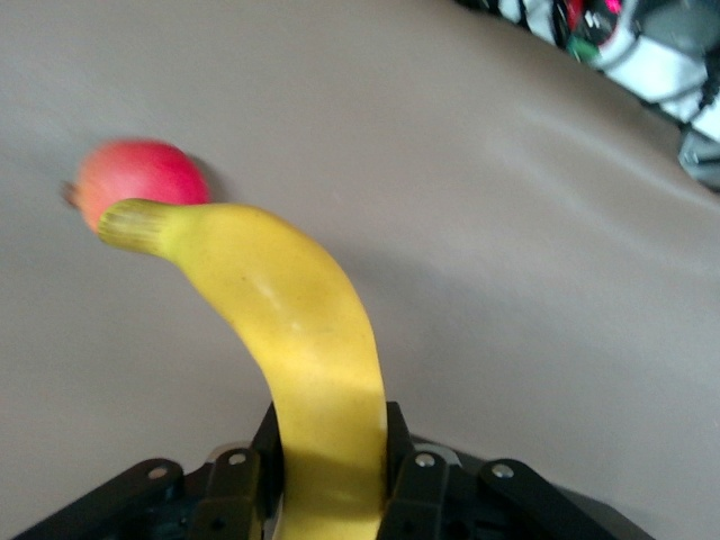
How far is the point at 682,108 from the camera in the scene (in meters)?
0.388

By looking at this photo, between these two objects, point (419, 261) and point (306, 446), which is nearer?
point (306, 446)

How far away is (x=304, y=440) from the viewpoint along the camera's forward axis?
12.3 centimetres

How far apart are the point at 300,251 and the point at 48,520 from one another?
0.084 m

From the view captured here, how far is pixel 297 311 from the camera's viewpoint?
0.119 m

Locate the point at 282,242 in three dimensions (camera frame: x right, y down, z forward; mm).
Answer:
(-23, -9, 126)

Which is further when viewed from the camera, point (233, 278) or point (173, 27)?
point (173, 27)

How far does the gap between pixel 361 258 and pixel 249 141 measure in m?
0.128

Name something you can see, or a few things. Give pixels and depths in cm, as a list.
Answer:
- banana (293, 326): 11.9 cm

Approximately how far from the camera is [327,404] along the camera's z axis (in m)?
0.120

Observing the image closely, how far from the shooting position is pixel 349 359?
0.123m

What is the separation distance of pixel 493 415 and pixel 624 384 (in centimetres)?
15.0

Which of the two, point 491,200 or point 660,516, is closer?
point 491,200

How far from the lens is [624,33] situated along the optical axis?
35.9cm

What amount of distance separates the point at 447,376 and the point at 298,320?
0.309m

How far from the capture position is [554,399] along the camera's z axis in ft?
1.414

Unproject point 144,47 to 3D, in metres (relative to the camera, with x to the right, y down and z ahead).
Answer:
(-0.157, -0.163, 0.310)

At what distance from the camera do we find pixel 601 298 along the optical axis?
42.4 cm
